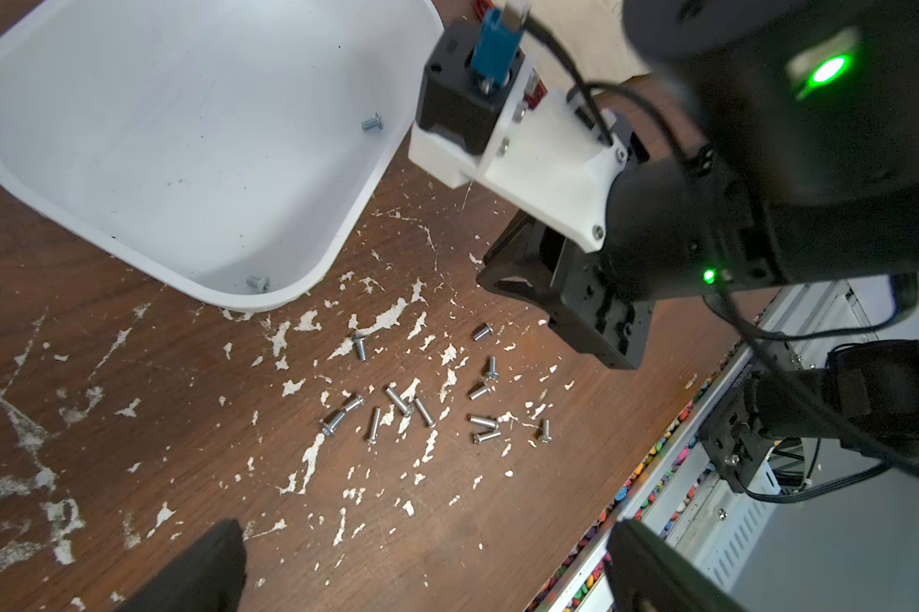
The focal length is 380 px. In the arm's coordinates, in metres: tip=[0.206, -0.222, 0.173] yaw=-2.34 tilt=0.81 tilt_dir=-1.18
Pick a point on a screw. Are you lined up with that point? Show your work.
Screw: pixel (336, 418)
Where the gripper would land if lowered vertically: (323, 474)
Error right in the image ~ 0.005 m
Error up in the image ~ 0.031 m
Image right, in the arm's axes = (cos(yaw), sin(yaw)) = (cos(-2.34), sin(-2.34)) = (-0.696, -0.718)
Image up, in the arm's axes = (-sin(yaw), cos(yaw)) = (0.718, -0.696)
Move = error right * image right + error up * image up = 0.005 * (-0.696, -0.718) + 0.031 * (0.718, -0.696) = (0.019, -0.025) m
Target = tip + move = (0.206, -0.222) + (0.019, -0.025) = (0.225, -0.247) m
Distance to move = sqrt(0.019**2 + (-0.025)**2) = 0.031 m
Lined up (within 0.02 m)? 0.031 >= 0.02, so no
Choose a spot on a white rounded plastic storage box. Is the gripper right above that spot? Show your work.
White rounded plastic storage box: pixel (166, 114)
Where the gripper would land if lowered vertically: (323, 474)
Error right in the image ~ -0.111 m
Error up in the image ~ 0.205 m
Image right, in the arm's axes = (cos(yaw), sin(yaw)) = (cos(-2.34), sin(-2.34)) = (-0.696, -0.718)
Image up, in the arm's axes = (-sin(yaw), cos(yaw)) = (0.718, -0.696)
Move = error right * image right + error up * image up = -0.111 * (-0.696, -0.718) + 0.205 * (0.718, -0.696) = (0.224, -0.063) m
Target = tip + move = (0.206, -0.222) + (0.224, -0.063) = (0.430, -0.285) m
Distance to move = sqrt(0.224**2 + (-0.063)**2) = 0.233 m
Lined up (within 0.02 m)? 0.233 >= 0.02, so no
